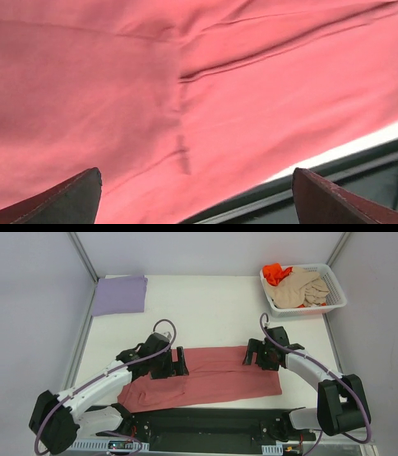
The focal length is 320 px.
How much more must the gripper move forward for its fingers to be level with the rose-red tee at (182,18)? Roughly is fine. about 95 mm
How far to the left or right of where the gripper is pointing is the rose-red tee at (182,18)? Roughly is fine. left by 6 mm
